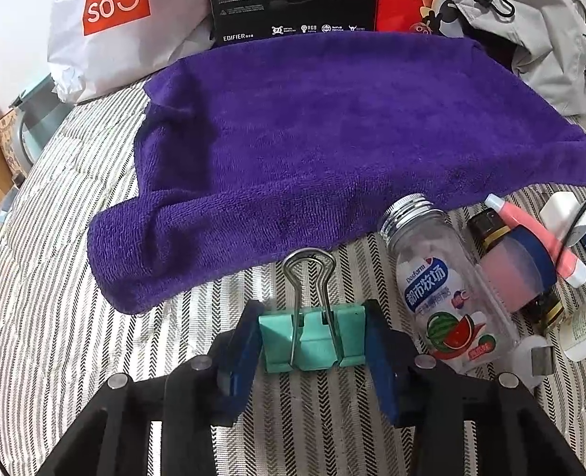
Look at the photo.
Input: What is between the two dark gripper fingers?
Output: a green binder clip
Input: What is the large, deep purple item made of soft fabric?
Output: a towel
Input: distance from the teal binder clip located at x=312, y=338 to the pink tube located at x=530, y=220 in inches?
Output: 5.8 in.
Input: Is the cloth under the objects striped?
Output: Yes, the cloth under the objects is striped.
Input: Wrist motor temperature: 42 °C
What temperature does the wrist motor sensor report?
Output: The wrist motor sensor reports 42 °C.
